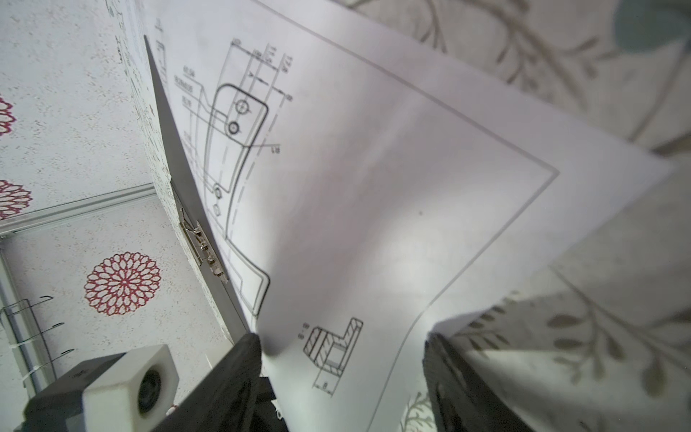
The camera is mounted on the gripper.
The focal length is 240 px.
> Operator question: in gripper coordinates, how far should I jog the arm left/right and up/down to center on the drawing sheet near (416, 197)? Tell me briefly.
The gripper should go 25 mm right and 56 mm up.
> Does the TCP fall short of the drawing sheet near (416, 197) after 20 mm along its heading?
no
